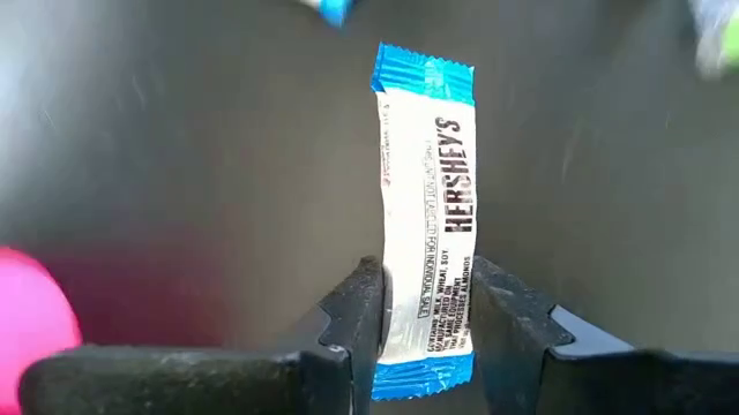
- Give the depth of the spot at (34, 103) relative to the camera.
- 19.1 cm.
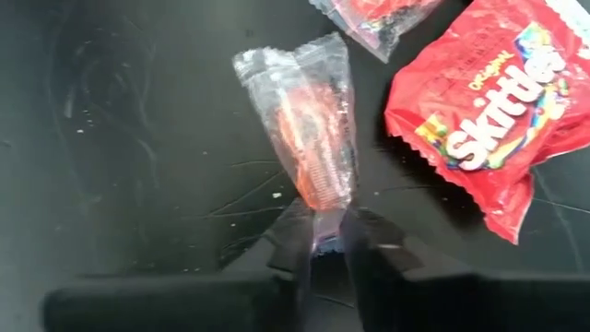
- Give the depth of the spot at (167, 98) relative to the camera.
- 11.0 cm.
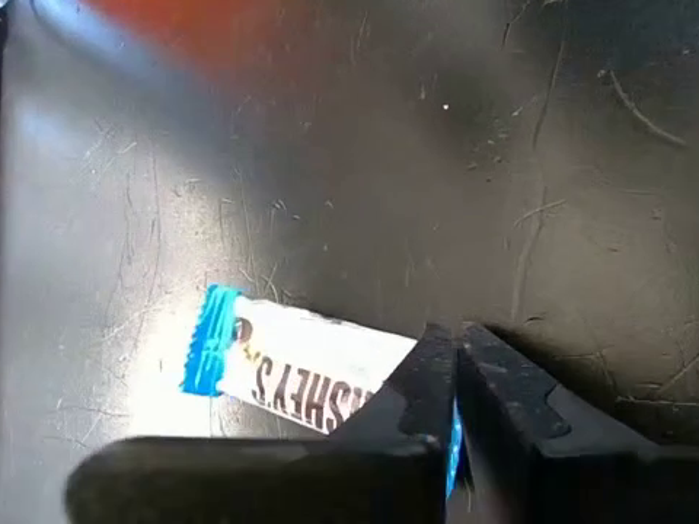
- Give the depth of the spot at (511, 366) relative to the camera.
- 7.8 cm.
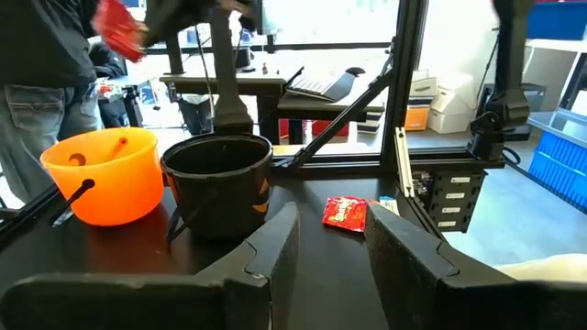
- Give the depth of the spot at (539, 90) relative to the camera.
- 265.8 cm.
